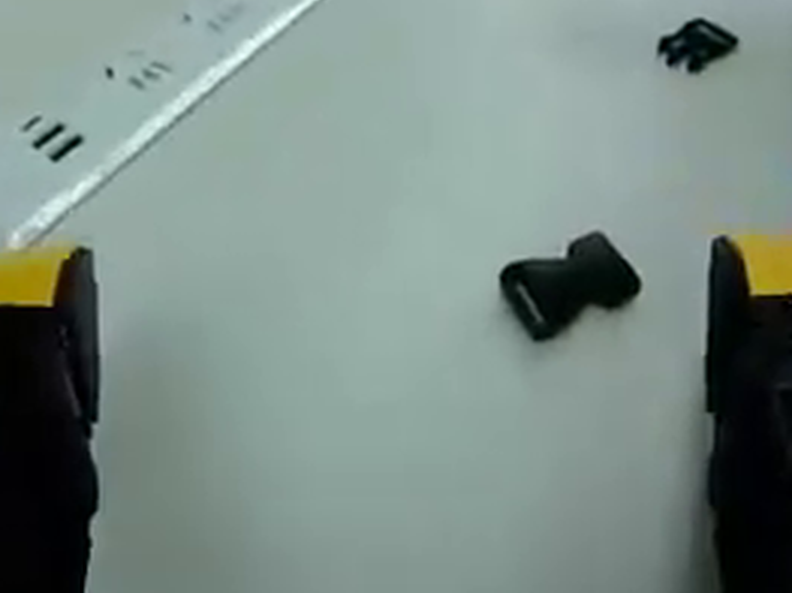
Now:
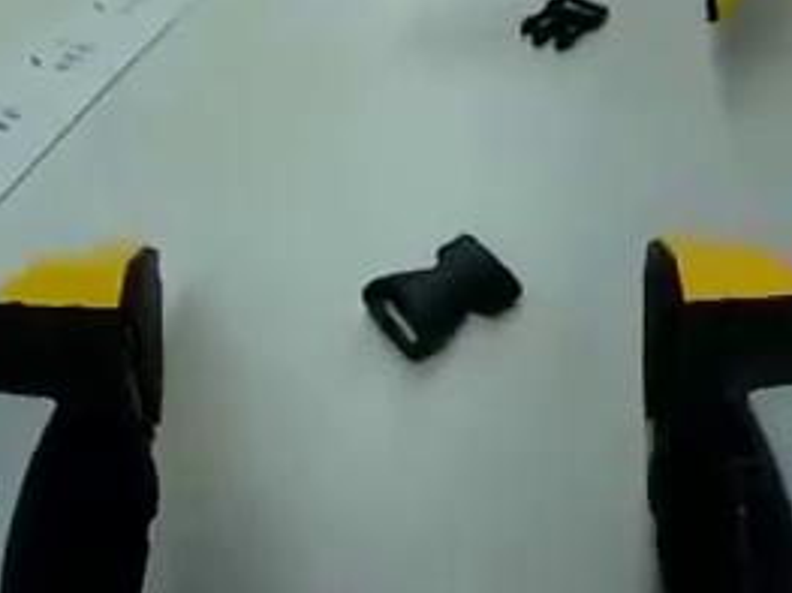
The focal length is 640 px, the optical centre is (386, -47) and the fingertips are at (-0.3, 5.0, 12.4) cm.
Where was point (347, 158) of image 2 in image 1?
[490, 148]
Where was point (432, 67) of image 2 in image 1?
[571, 73]
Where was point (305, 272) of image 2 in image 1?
[444, 250]
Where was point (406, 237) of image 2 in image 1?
[540, 228]
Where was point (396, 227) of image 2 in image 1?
[531, 217]
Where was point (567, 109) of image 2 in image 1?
[695, 128]
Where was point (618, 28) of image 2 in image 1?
[746, 58]
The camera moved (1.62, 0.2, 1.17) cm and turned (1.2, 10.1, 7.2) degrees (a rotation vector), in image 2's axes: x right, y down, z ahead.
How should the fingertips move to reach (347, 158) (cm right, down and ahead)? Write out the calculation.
In image 1: (490, 148)
Lens distortion: too large to triangulate
Estimated depth ≈ 16.5 cm
Right of the camera ≈ -1.0 cm
Down from the camera ≈ 5.5 cm
From the fingertips = (right, down, depth) − fingertips = (-1.0, 5.5, 16.5) − (-0.3, 5.0, 12.4) = (-0.7, 0.5, 4.1) cm
Between the fingers? no
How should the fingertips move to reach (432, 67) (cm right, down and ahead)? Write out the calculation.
In image 1: (571, 73)
Lens distortion: too large to triangulate
Estimated depth ≈ 20.0 cm
Right of the camera = (x − centre x) × depth ÷ focal length = (432 − 386) × 20.0 ÷ 640 = 1.4 cm
Down from the camera = (y − centre y) × depth ÷ focal length = (67 − (-47)) × 20.0 ÷ 640 = 3.6 cm
From the fingertips = (right, down, depth) − fingertips = (1.4, 3.6, 20.0) − (-0.3, 5.0, 12.4) = (1.7, -1.4, 7.6) cm
Between the fingers? no
